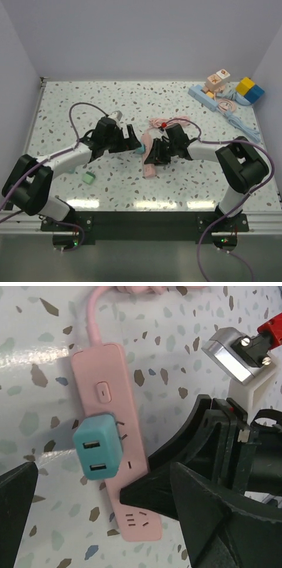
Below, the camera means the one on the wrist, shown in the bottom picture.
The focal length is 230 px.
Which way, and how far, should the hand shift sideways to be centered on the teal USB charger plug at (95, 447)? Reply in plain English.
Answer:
0.6 centimeters to the left.
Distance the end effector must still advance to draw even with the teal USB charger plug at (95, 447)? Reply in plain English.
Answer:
1.7 centimeters more.
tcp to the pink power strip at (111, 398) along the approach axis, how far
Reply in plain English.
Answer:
6.6 centimeters forward.
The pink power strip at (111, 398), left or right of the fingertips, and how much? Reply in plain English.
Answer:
Close to 0.6 centimeters to the right.
